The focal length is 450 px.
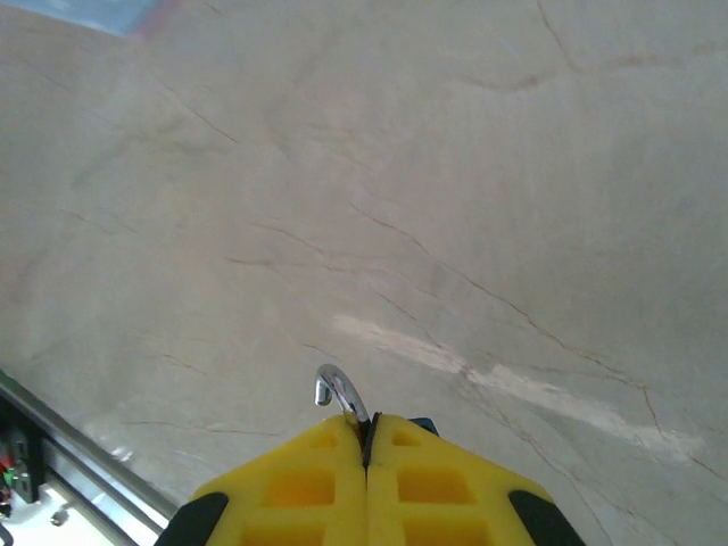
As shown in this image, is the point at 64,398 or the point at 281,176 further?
the point at 64,398

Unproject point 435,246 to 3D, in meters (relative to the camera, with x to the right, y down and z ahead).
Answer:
(0.025, -0.009, 0.145)

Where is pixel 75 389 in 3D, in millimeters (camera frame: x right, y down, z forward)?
(-188, 76, 294)

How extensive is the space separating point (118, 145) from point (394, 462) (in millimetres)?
219

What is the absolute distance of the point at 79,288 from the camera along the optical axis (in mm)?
268

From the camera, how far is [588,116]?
4.57 inches

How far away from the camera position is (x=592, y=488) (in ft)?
0.43

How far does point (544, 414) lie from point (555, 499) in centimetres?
2.8

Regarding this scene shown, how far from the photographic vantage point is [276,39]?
0.16m

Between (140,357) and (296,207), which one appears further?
(140,357)

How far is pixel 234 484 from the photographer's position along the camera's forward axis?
0.07 metres

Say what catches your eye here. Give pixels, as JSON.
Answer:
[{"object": "tin", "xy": [80, 11]}]

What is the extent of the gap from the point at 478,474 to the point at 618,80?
0.335 feet

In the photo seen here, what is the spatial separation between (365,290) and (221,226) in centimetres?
7.6

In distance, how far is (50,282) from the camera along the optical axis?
286 millimetres

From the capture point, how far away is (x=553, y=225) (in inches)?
4.93

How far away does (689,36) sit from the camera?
4.05 inches

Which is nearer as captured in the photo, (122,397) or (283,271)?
(283,271)
